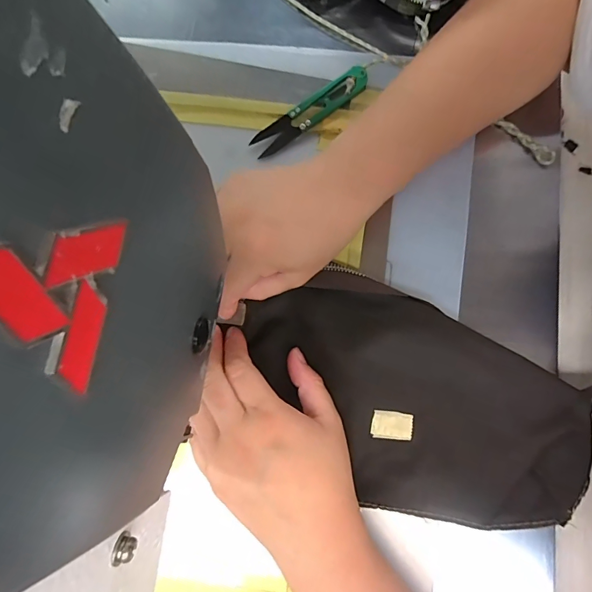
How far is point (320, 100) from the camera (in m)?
0.303
